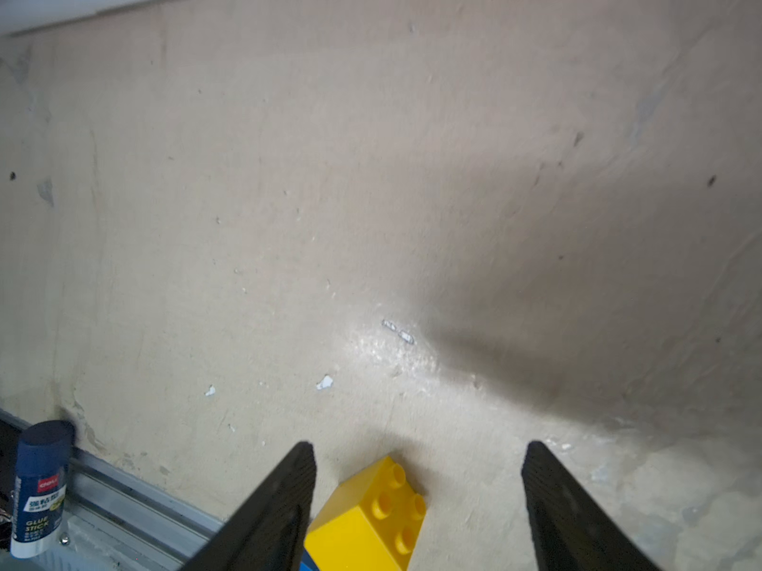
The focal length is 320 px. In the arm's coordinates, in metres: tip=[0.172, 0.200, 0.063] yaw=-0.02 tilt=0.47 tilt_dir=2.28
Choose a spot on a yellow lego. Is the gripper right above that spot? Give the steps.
Yellow lego: pixel (363, 532)
Where the gripper would land: (453, 386)
Offset right in the image ≈ -0.031 m
Offset up in the image ≈ -0.051 m
Image right, in the arm's axes = (cos(yaw), sin(yaw)) = (cos(-0.02), sin(-0.02)) = (1.000, -0.020)
Image up, in the arm's axes = (-sin(yaw), cos(yaw)) = (0.020, 1.000)
Move = offset right × image right + offset up × image up = -0.031 × (1.000, -0.020) + (-0.051) × (0.020, 1.000) = (-0.032, -0.050) m
New position = tip + move = (0.172, 0.200) + (-0.032, -0.050) = (0.140, 0.150) m
Distance to move = √((-0.032)² + (-0.050)²) = 0.059 m
Lined up (within 0.02 m)? 0.059 ≥ 0.02, so no
